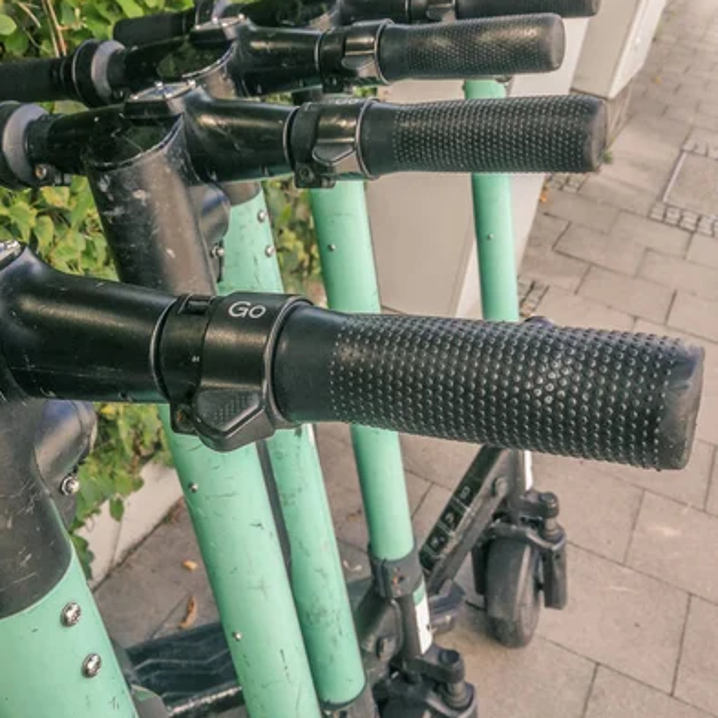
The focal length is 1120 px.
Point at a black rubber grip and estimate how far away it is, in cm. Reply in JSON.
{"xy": [494, 384], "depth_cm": 31.6}
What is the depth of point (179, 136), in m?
0.445
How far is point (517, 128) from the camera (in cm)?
44.0
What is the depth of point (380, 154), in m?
0.448
